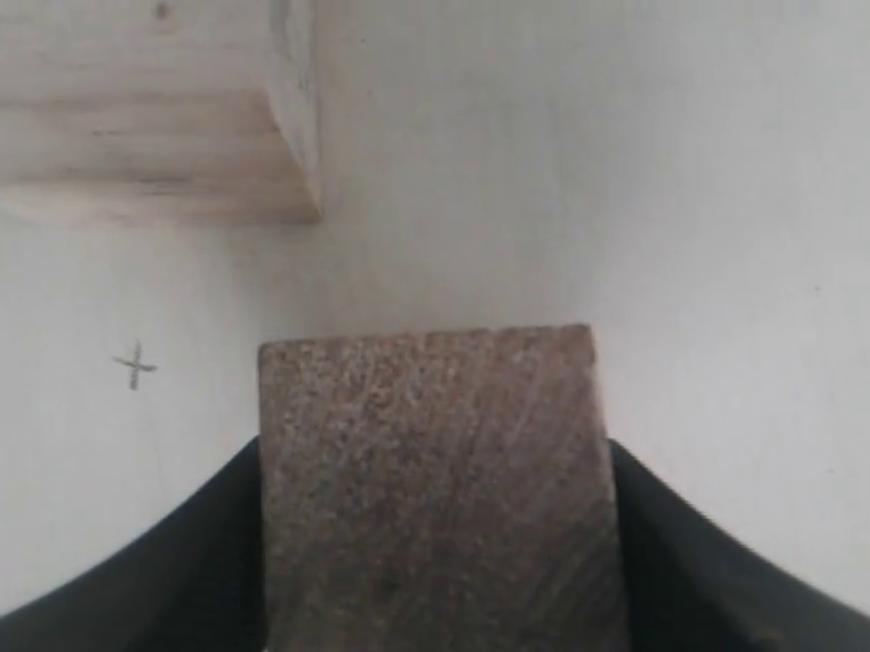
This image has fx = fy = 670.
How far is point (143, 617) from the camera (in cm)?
6.7
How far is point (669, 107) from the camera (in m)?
0.151
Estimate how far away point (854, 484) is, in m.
0.142
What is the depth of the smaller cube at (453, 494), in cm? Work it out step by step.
Actual size: about 4.6 cm
Endpoints: (262, 504), (613, 487)
Size in the image = sqrt((613 - 262)^2 + (504 - 487)^2) = 351 px
Depth = focal length * actual size / size in the image = 670 * 4.6 / 351 = 8.8 cm
